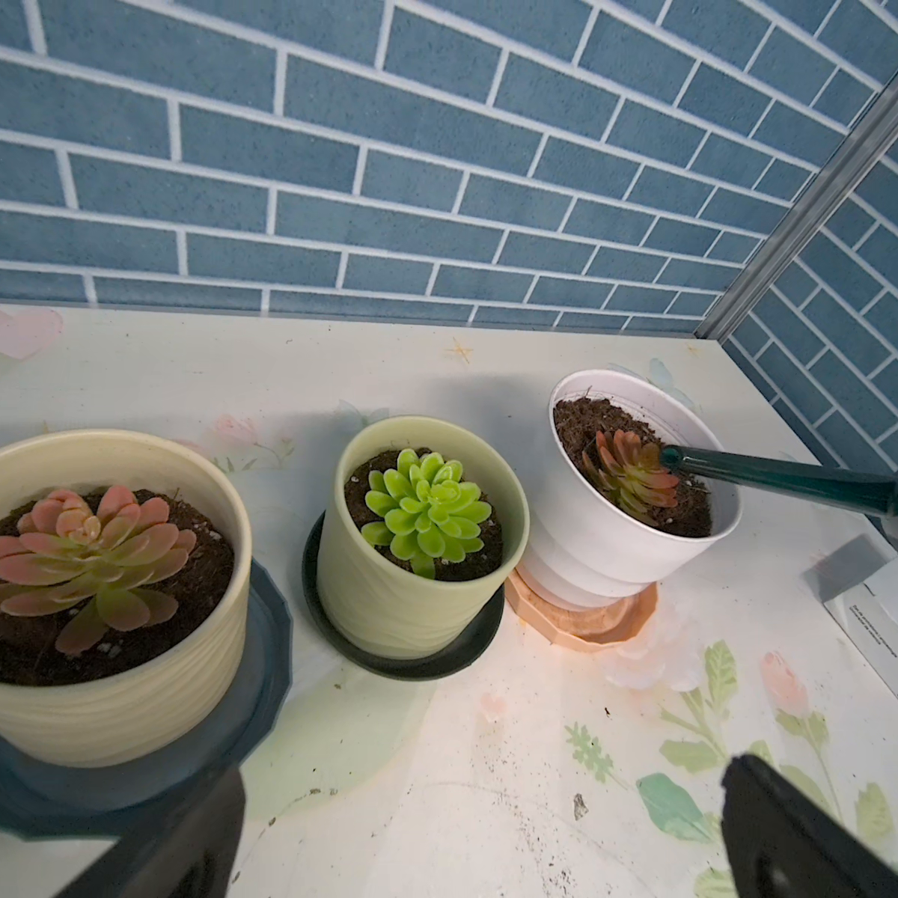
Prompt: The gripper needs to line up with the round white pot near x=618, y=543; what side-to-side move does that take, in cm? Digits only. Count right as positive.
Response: 7.2

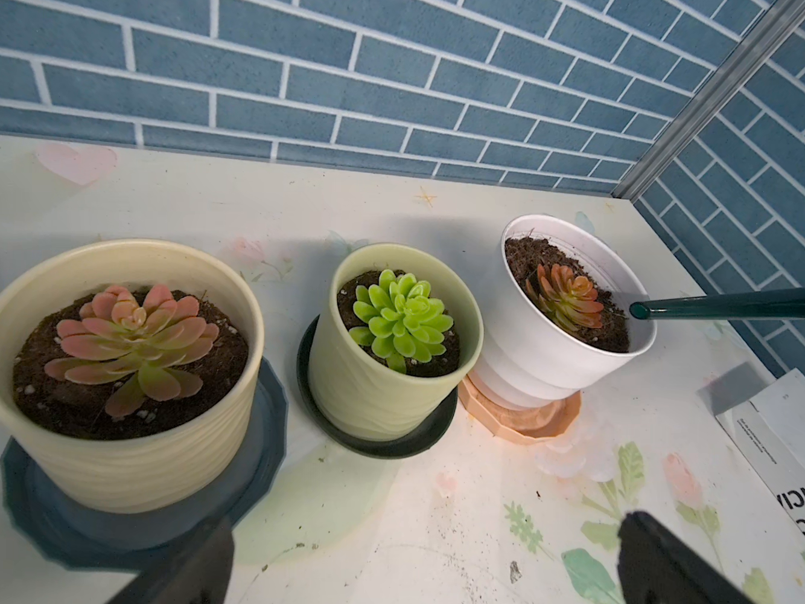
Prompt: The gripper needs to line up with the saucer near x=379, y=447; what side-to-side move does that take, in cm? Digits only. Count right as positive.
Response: -3.2

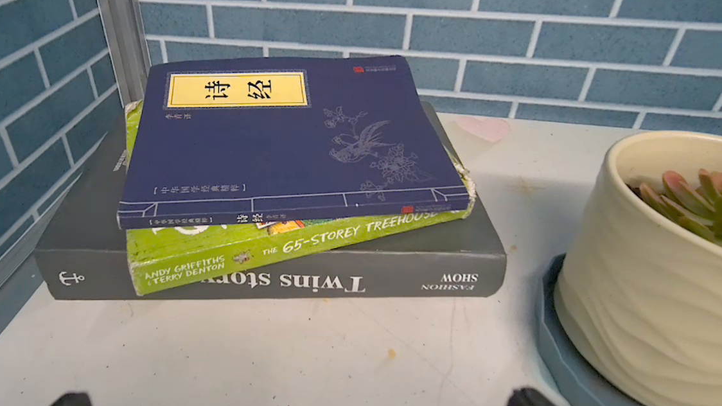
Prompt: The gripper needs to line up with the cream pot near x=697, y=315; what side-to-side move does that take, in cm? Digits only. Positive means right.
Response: 15.7

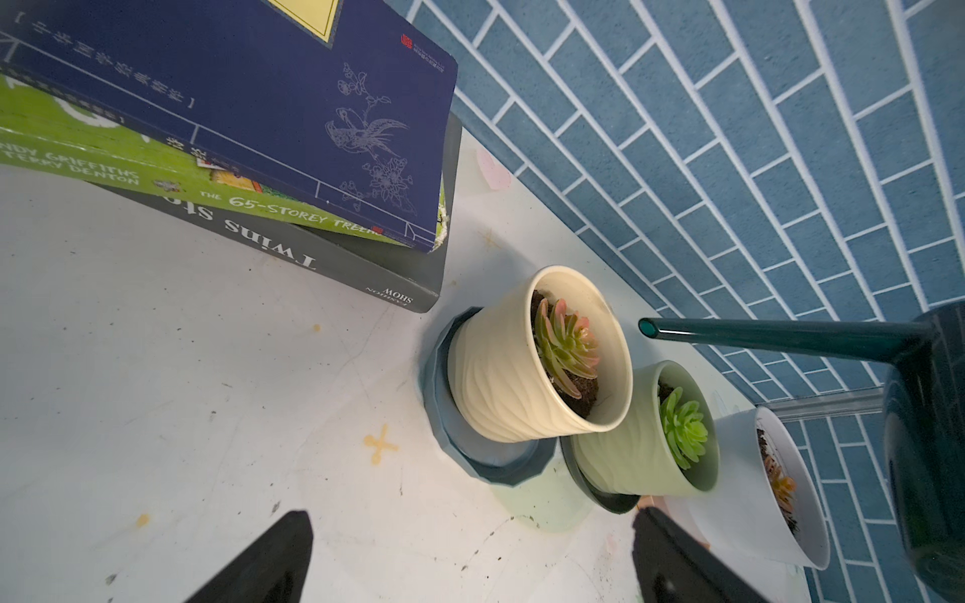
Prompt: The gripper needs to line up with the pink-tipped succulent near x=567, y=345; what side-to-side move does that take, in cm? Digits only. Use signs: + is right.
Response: 6.1

